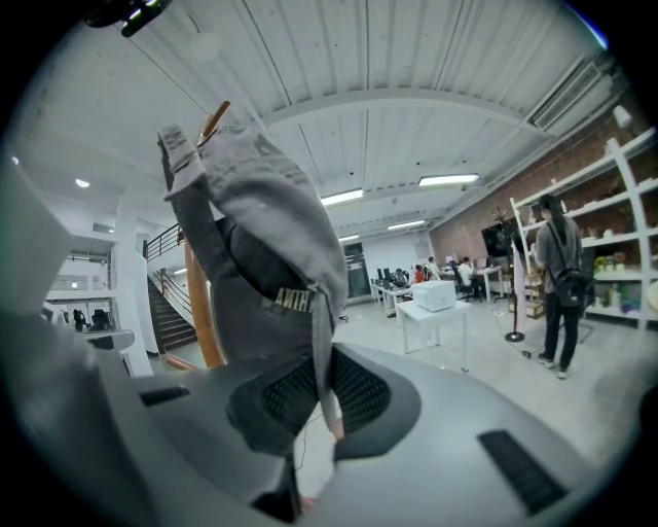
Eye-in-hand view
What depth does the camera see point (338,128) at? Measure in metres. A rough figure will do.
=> 1.36 metres.
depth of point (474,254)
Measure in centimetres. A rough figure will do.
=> 325 centimetres.
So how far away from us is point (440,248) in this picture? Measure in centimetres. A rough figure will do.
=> 429 centimetres.
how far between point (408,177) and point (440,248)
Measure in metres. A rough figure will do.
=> 2.92 metres.
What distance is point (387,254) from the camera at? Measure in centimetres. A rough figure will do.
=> 451 centimetres.
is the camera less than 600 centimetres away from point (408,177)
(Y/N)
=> Y.
